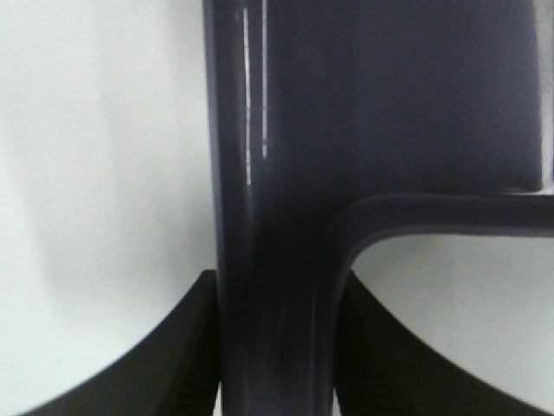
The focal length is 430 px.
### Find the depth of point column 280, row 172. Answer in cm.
11.9 cm

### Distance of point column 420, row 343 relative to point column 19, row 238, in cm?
11.9 cm

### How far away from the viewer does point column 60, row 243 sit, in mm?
134 mm

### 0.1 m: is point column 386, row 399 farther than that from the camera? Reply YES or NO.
NO

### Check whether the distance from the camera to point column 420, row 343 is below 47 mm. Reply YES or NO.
NO

